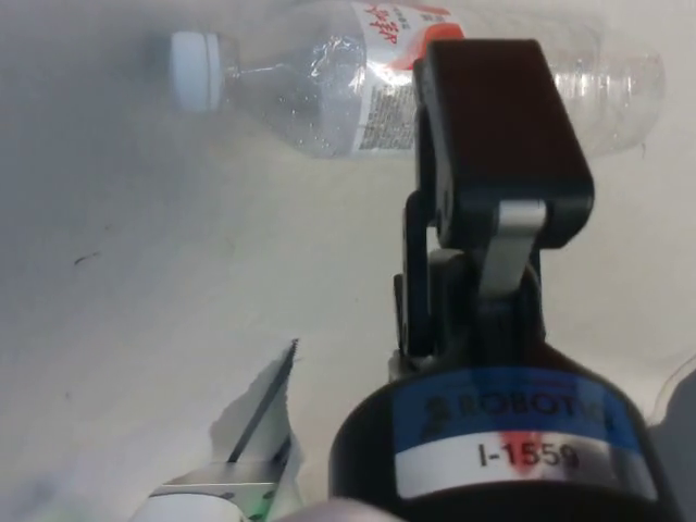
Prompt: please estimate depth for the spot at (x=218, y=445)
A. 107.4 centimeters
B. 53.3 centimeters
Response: B

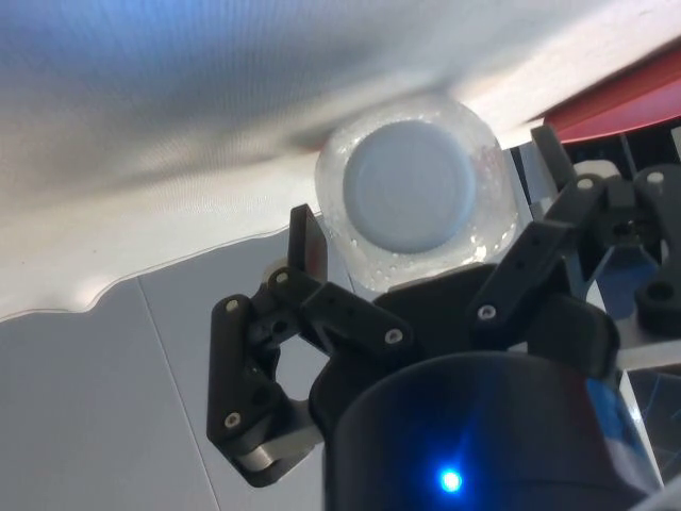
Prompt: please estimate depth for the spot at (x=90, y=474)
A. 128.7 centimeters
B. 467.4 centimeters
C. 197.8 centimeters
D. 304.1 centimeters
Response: A

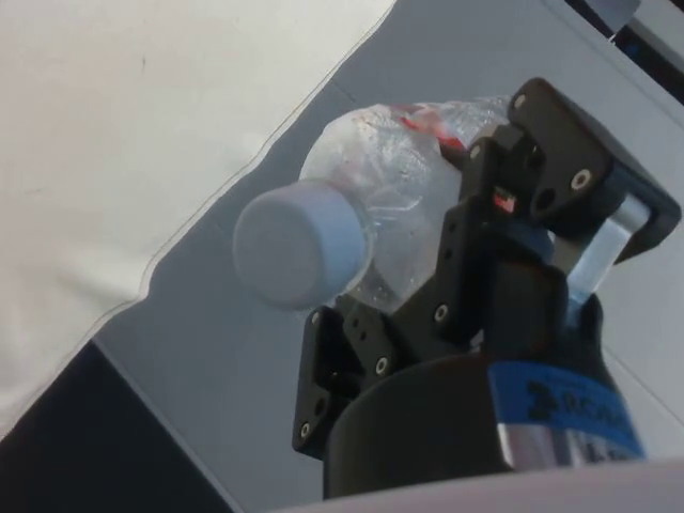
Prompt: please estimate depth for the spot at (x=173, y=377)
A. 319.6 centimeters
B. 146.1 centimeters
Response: B

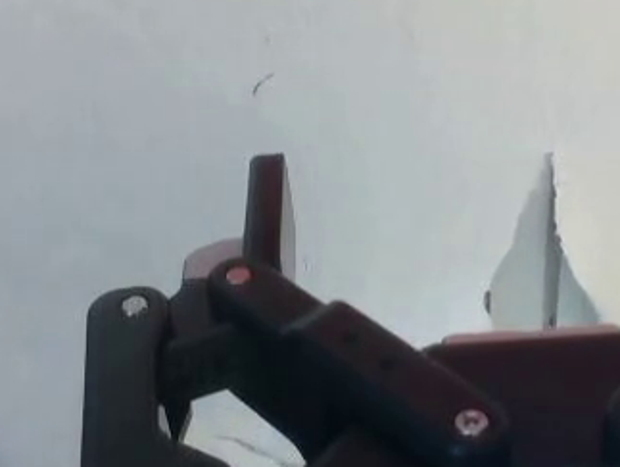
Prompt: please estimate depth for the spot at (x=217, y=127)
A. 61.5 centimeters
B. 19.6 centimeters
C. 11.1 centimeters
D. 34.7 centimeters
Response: A

